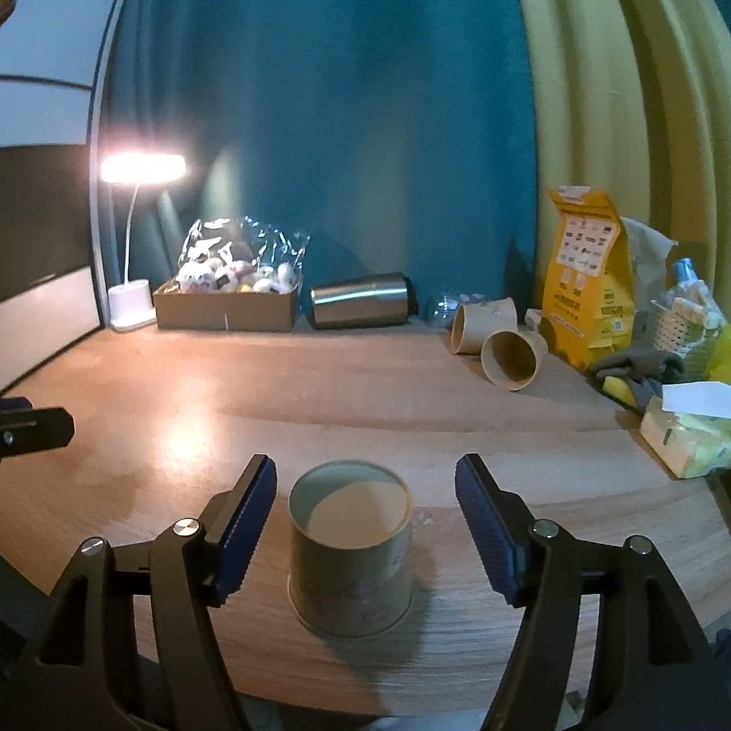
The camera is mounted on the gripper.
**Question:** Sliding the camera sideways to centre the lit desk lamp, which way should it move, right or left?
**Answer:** left

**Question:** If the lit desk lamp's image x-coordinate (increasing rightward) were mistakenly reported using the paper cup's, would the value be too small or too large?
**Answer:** too large

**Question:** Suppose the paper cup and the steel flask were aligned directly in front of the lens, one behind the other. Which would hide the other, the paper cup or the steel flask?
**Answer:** the paper cup

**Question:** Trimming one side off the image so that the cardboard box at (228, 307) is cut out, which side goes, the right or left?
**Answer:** left

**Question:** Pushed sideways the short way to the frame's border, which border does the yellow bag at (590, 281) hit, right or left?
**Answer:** right

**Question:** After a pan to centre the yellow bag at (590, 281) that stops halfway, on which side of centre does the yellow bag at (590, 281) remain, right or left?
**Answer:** right

